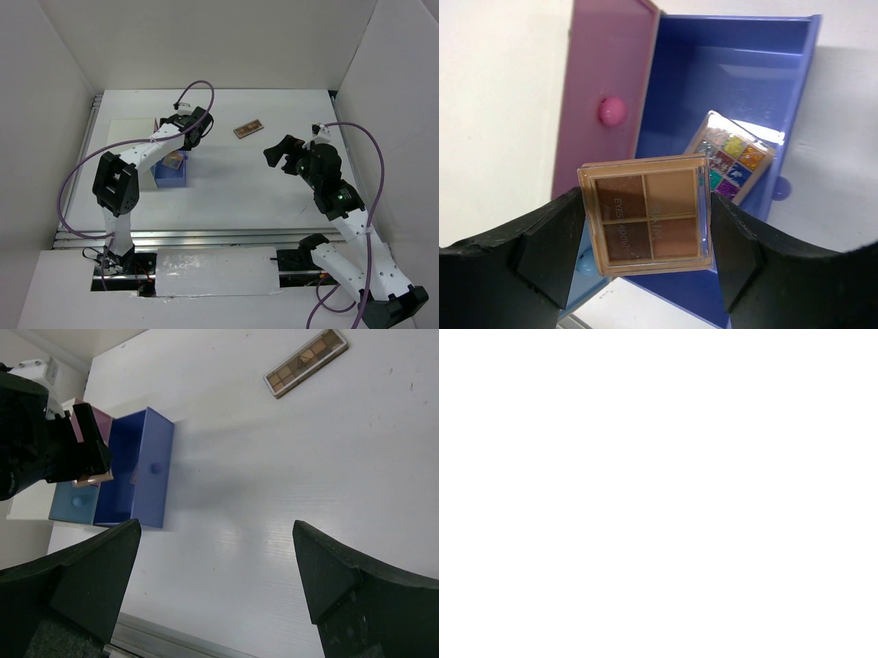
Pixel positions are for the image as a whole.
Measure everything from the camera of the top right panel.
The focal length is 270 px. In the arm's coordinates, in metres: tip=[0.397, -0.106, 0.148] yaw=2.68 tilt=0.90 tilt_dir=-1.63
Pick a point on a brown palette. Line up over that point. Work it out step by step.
Brown palette: pixel (651, 214)
Spot straight below the gripper: (647, 197)
Error right in the image ≈ 0.012 m
Error up in the image ≈ -0.005 m
Image right, in the arm's axes = (cos(yaw), sin(yaw)) = (cos(2.68), sin(2.68)) = (-0.895, 0.445)
Image up, in the arm's axes = (-sin(yaw), cos(yaw)) = (-0.445, -0.895)
Move = error right × image right + error up × image up = 0.012 × (-0.895, 0.445) + (-0.005) × (-0.445, -0.895) = (-0.009, 0.010) m
Target = tip + move = (0.397, -0.106) + (-0.009, 0.010) = (0.388, -0.096) m
Length of the move = √((-0.009)² + 0.010²) = 0.013 m
Lined up to begin with (within 0.02 m)? 0.013 < 0.02, so yes
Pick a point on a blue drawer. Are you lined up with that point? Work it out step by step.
Blue drawer: pixel (727, 69)
Spot straight below the gripper: (647, 197)
Error right in the image ≈ 0.013 m
Error up in the image ≈ 0.100 m
Image right, in the arm's axes = (cos(yaw), sin(yaw)) = (cos(2.68), sin(2.68)) = (-0.895, 0.445)
Image up, in the arm's axes = (-sin(yaw), cos(yaw)) = (-0.445, -0.895)
Move = error right × image right + error up × image up = 0.013 × (-0.895, 0.445) + 0.100 × (-0.445, -0.895) = (-0.056, -0.084) m
Target = tip + move = (0.397, -0.106) + (-0.056, -0.084) = (0.341, -0.190) m
Length of the move = √((-0.056)² + (-0.084)²) = 0.101 m
Lined up (within 0.02 m)? 0.101 ≥ 0.02, so no
